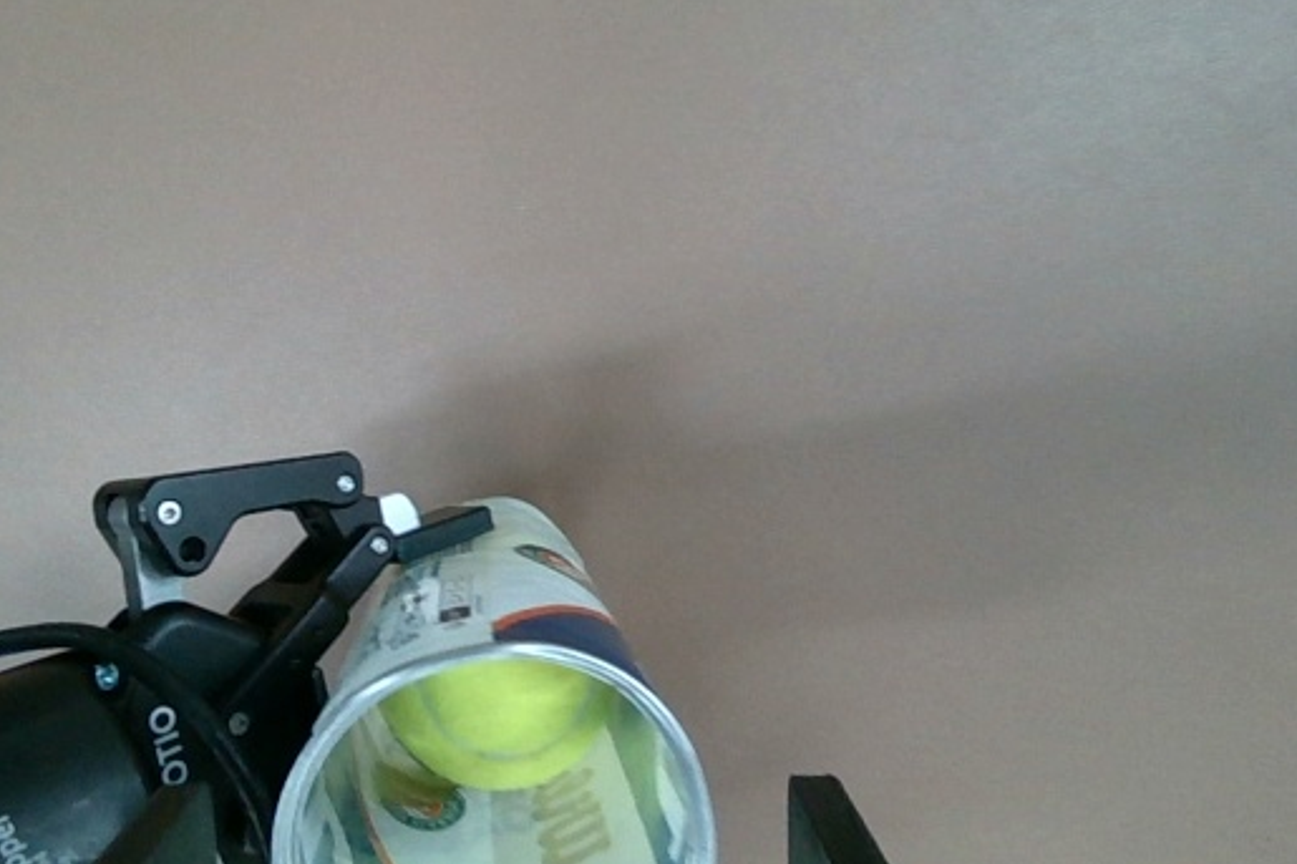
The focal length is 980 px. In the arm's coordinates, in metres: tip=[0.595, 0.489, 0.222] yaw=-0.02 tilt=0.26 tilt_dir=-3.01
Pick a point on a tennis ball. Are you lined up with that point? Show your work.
Tennis ball: at (492, 716)
Going straight down, the gripper lands at: (579, 672)
Gap right in the image ≈ -0.021 m
Gap up in the image ≈ -0.013 m
Image right, in the arm's axes = (cos(yaw), sin(yaw)) = (cos(-0.02), sin(-0.02)) = (1.000, -0.020)
Image up, in the arm's axes = (-sin(yaw), cos(yaw)) = (0.020, 1.000)
Move = gap right × image right + gap up × image up = -0.021 × (1.000, -0.020) + (-0.013) × (0.020, 1.000) = (-0.021, -0.013) m
New position = tip + move = (0.595, 0.489) + (-0.021, -0.013) = (0.574, 0.476) m
Length of the move = √((-0.021)² + (-0.013)²) = 0.025 m
Lined up (within 0.02 m)? 0.025 ≥ 0.02, so no
